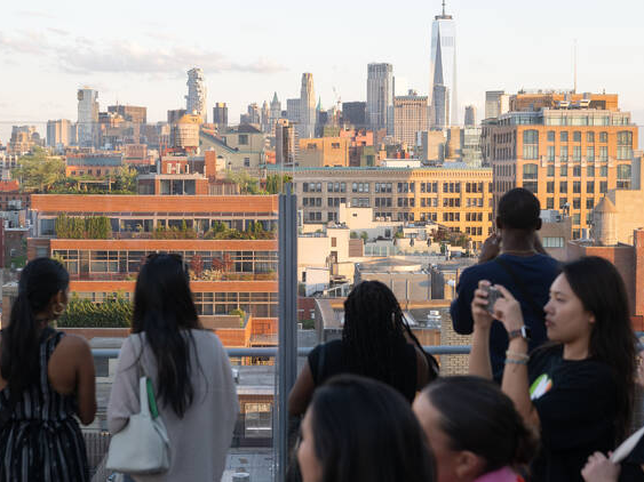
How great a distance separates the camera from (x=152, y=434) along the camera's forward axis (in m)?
3.00

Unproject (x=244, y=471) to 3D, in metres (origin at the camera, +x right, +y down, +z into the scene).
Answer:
(-0.38, 1.12, 4.34)

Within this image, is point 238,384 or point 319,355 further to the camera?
point 238,384

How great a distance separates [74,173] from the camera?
6.20 m

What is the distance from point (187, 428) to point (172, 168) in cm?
390

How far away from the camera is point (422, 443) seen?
1.58 m

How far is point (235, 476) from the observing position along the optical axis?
4.30 metres

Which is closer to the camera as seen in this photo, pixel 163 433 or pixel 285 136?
pixel 163 433

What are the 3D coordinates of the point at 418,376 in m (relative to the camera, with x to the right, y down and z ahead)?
(0.33, 0.47, 3.12)

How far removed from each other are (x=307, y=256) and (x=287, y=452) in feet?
3.96

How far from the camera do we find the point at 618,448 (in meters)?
2.55

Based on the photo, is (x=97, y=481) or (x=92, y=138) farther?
(x=92, y=138)

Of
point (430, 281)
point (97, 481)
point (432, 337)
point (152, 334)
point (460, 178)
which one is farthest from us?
point (460, 178)

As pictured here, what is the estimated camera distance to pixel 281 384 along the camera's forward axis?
407 centimetres

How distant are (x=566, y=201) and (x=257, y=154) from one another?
402 cm

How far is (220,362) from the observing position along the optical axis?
3.15 metres

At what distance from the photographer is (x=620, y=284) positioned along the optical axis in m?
2.76

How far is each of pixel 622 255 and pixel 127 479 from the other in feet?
9.17

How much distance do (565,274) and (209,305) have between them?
2216mm

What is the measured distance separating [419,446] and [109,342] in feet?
10.5

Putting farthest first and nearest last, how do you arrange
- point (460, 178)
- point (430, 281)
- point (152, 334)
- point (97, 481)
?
point (460, 178) > point (430, 281) > point (97, 481) > point (152, 334)

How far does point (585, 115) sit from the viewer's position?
12.2 m

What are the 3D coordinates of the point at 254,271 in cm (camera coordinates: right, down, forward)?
(-34, 15, 449)
